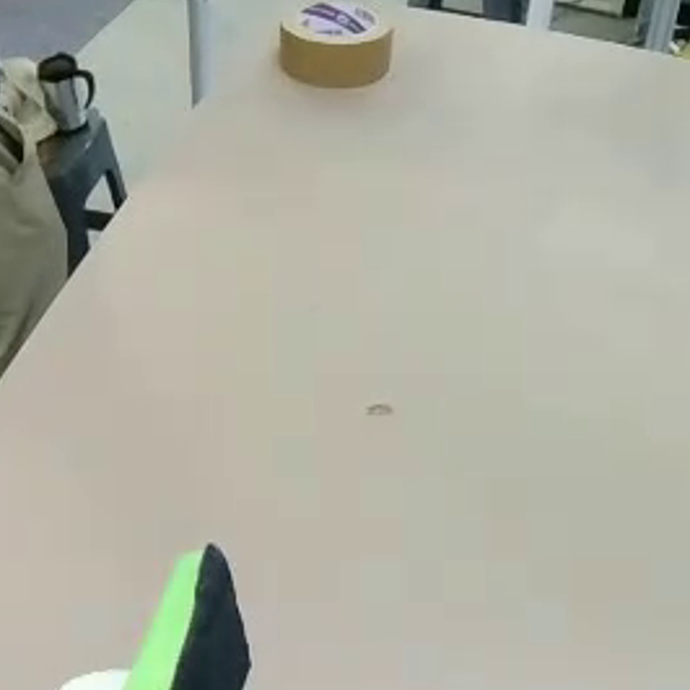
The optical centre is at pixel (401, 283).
What is the position of the tape roll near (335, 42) in centimeters, measured from the camera along the axes x forward, y left, z up?
(85.8, 5.6, 22.2)
